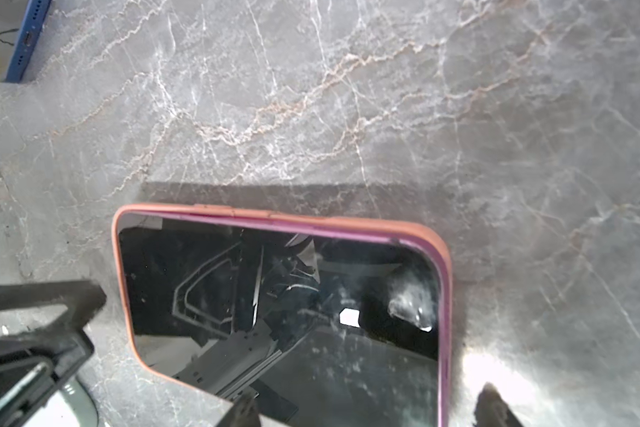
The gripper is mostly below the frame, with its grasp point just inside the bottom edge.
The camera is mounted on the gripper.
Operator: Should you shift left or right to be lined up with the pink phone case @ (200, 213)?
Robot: Should be left.
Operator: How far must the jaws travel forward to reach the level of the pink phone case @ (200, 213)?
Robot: About 0.072 meters.
